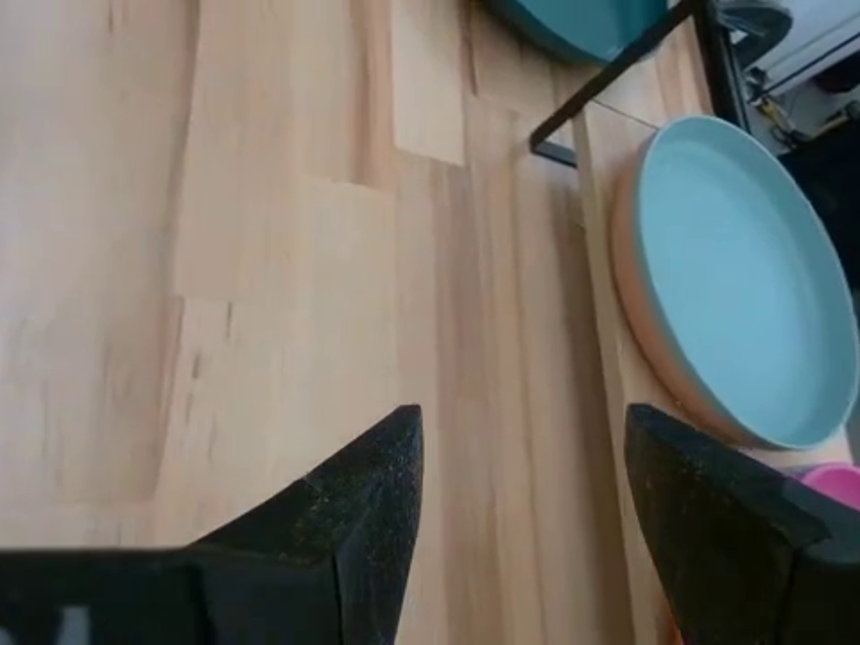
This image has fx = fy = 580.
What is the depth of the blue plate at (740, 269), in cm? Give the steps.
Physical span ~ 17.6 cm
Opposite edges: (667, 128), (822, 439)
Span in the image = sqrt((822 - 667)**2 + (439 - 128)**2) = 347 px
Depth = focal length * physical span / span in the image = 580 * 17.6 / 347 = 29.4 cm
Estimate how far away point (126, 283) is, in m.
0.20
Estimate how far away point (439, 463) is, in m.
0.25
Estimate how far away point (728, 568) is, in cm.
7.2
